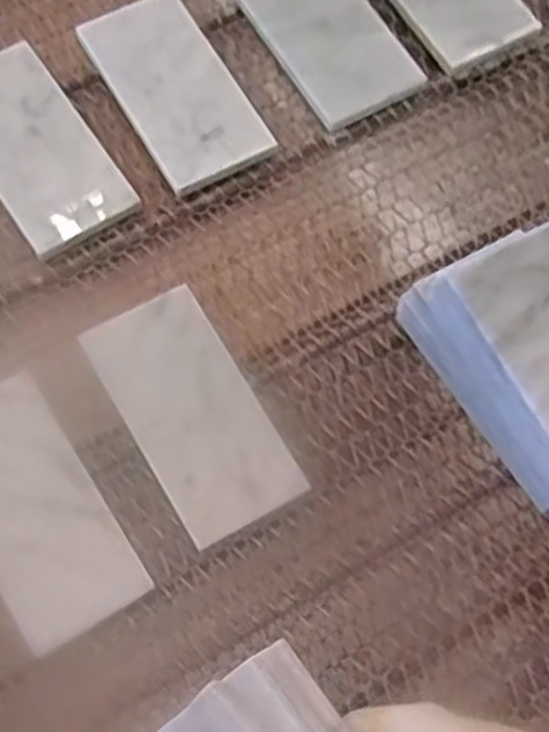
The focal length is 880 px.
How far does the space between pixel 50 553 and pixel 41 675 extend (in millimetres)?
67

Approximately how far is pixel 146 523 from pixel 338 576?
0.374ft

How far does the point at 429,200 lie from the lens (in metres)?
0.604

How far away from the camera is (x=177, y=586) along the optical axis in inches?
18.96

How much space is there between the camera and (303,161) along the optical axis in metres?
0.606

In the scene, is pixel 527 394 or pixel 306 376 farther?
pixel 306 376

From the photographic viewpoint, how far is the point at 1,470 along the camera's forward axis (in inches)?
19.15

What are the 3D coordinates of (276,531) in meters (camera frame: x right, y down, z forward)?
(0.001, 0.096, 0.503)

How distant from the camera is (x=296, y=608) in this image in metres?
0.487

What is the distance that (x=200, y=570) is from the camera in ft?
1.599

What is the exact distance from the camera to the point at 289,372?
1.789 ft

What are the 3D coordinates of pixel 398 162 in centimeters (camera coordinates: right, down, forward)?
(8.1, -13.3, 61.2)

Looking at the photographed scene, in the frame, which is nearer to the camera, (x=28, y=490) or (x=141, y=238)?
(x=28, y=490)

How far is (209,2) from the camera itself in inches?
26.05

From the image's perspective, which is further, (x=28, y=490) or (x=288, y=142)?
(x=288, y=142)

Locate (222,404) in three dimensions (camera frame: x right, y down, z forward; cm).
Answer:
(-3.1, 2.3, 51.9)

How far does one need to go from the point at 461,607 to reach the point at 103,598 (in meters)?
0.203

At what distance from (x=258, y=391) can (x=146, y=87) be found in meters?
0.226

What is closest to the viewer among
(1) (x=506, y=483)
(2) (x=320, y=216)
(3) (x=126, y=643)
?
(3) (x=126, y=643)

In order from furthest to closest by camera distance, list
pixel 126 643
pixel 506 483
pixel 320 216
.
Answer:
1. pixel 320 216
2. pixel 506 483
3. pixel 126 643

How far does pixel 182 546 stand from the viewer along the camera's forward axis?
19.33 inches

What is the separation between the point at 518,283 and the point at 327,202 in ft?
0.533

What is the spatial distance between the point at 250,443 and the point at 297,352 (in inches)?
2.76
